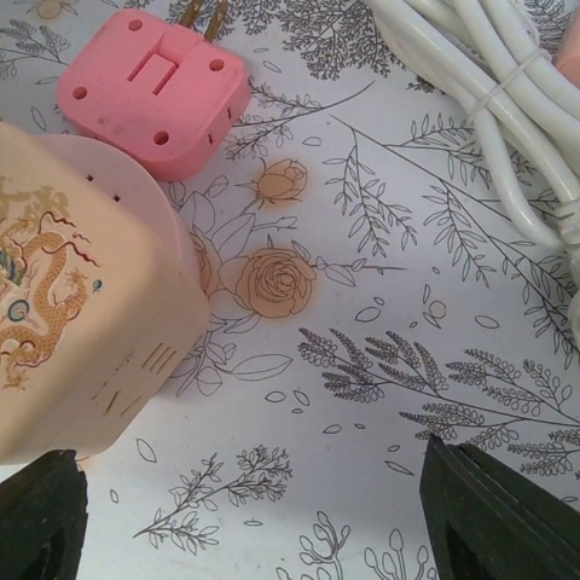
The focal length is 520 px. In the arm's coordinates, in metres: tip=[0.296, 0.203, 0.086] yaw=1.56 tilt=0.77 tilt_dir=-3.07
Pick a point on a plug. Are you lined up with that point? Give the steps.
Plug: at (154, 96)
Where the gripper would land if lowered straight down: (286, 475)
Gap right in the image: about -0.045 m
Gap up in the image: about 0.134 m
Image right, in the arm's axes = (cos(yaw), sin(yaw)) = (cos(1.56), sin(1.56)) = (0.011, 1.000)
Image up, in the arm's axes = (-sin(yaw), cos(yaw)) = (-1.000, 0.011)
Move = gap right * image right + gap up * image up = -0.045 * (0.011, 1.000) + 0.134 * (-1.000, 0.011) = (-0.134, -0.044) m
Target = tip + move = (0.296, 0.203) + (-0.134, -0.044) = (0.162, 0.159) m
Distance to move = sqrt((-0.134)^2 + (-0.044)^2) = 0.141 m
Lined up (within 0.02 m)? 0.141 >= 0.02, so no
